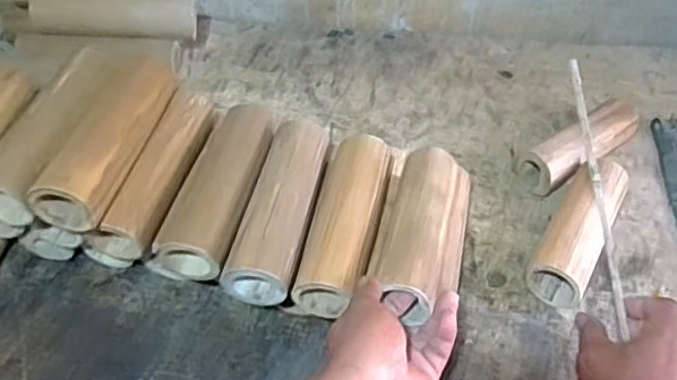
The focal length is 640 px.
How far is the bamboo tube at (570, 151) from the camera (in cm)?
76.1
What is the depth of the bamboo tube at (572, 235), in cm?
67.2
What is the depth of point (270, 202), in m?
0.568
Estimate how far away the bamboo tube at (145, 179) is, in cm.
60.7
